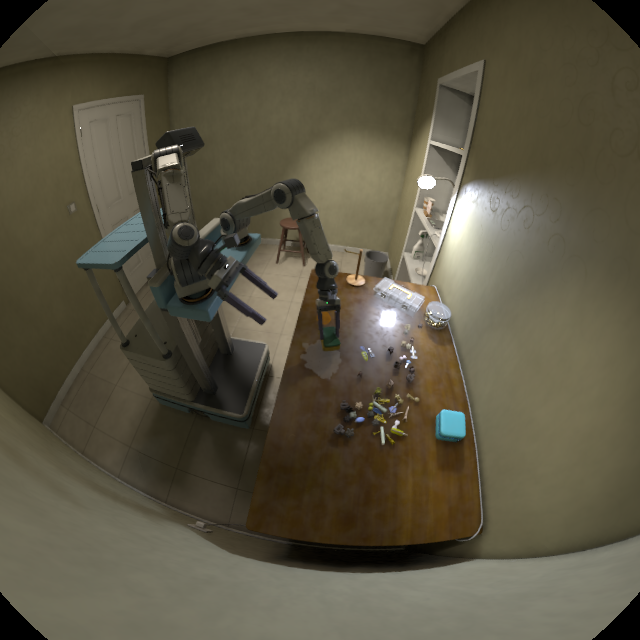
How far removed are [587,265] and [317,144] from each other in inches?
99.72

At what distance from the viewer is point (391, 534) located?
49.8 cm

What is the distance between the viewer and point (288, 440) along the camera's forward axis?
0.699 m

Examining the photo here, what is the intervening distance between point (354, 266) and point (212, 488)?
2480 mm

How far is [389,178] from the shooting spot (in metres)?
2.295

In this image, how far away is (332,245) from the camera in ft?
9.693

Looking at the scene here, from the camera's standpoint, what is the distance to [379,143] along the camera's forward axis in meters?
2.048

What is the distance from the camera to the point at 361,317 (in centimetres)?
110.0

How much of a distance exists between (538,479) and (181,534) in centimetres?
97.3

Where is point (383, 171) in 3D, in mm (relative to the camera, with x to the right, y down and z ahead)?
(657, -1535, 2252)

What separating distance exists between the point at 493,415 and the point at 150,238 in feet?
4.245

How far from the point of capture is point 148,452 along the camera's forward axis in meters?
1.197

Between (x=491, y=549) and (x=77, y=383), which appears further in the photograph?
(x=77, y=383)

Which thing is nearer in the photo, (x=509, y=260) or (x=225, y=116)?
(x=509, y=260)

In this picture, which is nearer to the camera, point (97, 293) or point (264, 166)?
point (97, 293)

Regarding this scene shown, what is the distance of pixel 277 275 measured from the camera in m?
2.567

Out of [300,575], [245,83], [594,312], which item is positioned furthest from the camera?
[245,83]

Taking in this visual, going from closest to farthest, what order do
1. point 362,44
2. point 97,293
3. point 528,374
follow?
point 528,374, point 97,293, point 362,44

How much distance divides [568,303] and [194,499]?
180.1 centimetres

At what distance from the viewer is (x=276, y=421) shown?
0.741 metres

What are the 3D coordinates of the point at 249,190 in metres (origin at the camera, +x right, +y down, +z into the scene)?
(-0.809, -1.486, 2.569)

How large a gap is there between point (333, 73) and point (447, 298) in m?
2.314

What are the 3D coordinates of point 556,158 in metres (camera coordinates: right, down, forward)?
(0.645, -0.440, 0.367)
